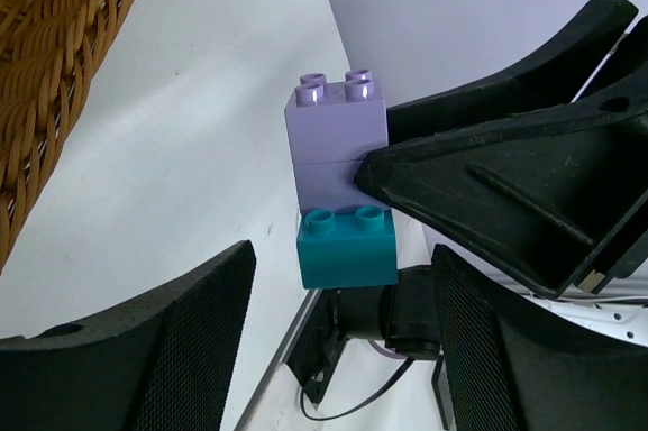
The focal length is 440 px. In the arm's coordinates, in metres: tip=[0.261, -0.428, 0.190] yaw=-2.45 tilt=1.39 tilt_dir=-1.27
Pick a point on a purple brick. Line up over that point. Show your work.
Purple brick: pixel (326, 184)
Spot straight below the gripper: (38, 267)
Error right in the image ≈ -0.008 m (measured parallel to the ground, though from here the point appears right of the landing spot)
Error up in the image ≈ 0.021 m
Image right, in the arm's axes = (cos(yaw), sin(yaw)) = (cos(-2.45), sin(-2.45)) = (-0.770, -0.638)
Image up, in the arm's axes = (-sin(yaw), cos(yaw)) = (0.638, -0.770)
Move = error right * image right + error up * image up = -0.008 * (-0.770, -0.638) + 0.021 * (0.638, -0.770) = (0.020, -0.011) m
Goal = tip + move = (0.261, -0.428) + (0.020, -0.011) = (0.281, -0.439) m
Length of the move = sqrt(0.020^2 + (-0.011)^2) = 0.023 m
Lined up before the move (within 0.02 m)? 0.023 >= 0.02, so no
